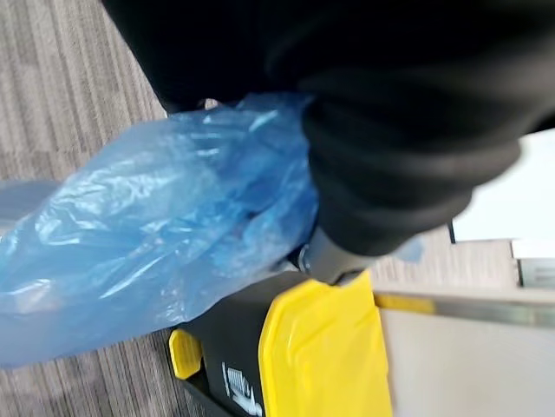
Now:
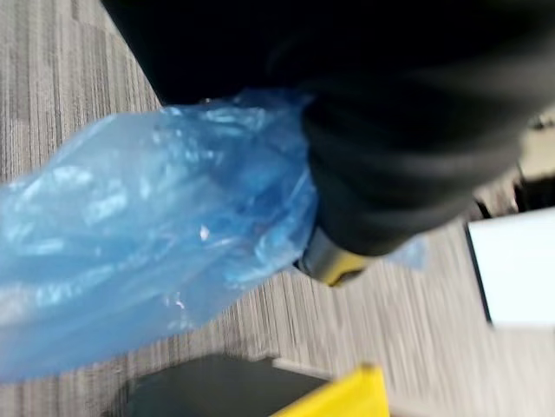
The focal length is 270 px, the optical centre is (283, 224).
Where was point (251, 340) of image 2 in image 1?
hidden
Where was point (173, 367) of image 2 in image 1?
hidden
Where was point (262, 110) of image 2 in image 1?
moved
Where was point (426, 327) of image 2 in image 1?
hidden
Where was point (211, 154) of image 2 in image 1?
moved
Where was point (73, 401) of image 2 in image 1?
hidden
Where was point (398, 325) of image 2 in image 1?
hidden
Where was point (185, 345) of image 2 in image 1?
hidden
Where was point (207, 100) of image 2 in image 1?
on the gripper
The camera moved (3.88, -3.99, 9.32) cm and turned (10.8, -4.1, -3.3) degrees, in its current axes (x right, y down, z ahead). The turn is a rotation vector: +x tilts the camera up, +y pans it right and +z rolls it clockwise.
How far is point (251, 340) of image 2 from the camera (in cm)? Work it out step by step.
Match in image 1: hidden, so can't triangulate
Estimated depth ≈ 69.1 cm
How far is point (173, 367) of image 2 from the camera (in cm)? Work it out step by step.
Match in image 1: hidden, so can't triangulate
Estimated depth ≈ 56.5 cm
